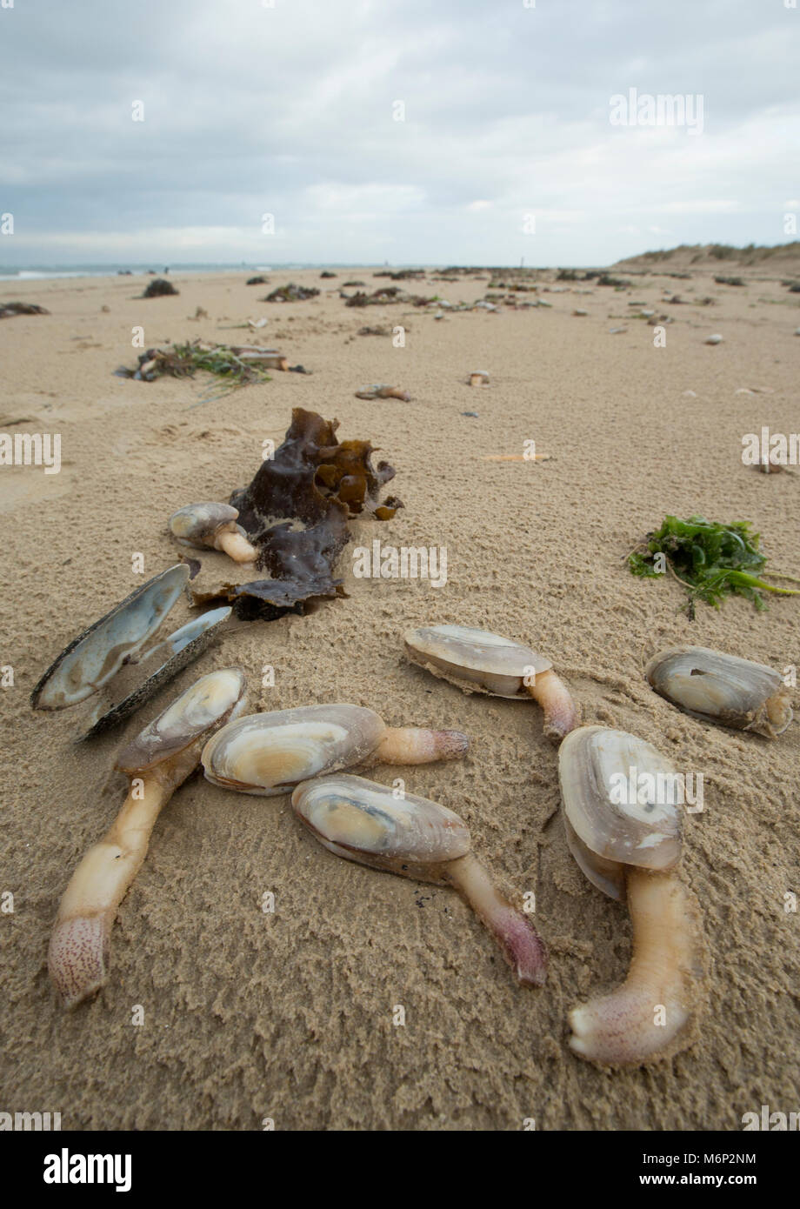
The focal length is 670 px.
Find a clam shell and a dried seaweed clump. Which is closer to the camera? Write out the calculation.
Clam shell: at (290, 746), depth ~ 35.8 cm
Dried seaweed clump: at (309, 504), depth ~ 61.5 cm
Comparison: 35.8 < 61.5
Closer to the camera: clam shell
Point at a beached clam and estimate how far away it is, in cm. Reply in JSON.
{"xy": [650, 884], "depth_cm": 30.8}
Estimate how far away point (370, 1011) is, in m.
0.298
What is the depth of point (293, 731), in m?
0.363
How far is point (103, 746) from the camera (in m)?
0.411
